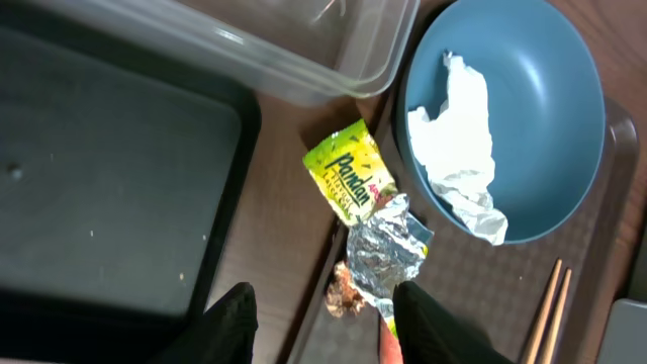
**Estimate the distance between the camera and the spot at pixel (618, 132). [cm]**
About 36.4 cm.

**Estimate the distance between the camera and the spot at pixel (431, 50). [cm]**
About 26.9 cm.

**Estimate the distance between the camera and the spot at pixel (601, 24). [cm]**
About 35.4 cm.

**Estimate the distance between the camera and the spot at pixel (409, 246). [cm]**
About 26.1 cm.

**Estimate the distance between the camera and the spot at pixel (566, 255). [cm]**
About 34.6 cm.

